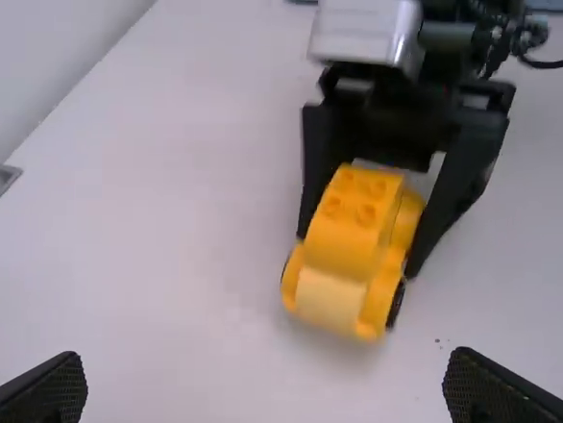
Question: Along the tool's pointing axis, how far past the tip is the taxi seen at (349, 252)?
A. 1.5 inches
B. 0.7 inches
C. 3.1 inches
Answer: C

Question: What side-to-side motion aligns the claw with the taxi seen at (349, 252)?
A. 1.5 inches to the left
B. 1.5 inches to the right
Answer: B

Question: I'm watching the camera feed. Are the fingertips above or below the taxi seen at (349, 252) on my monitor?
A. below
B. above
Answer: A

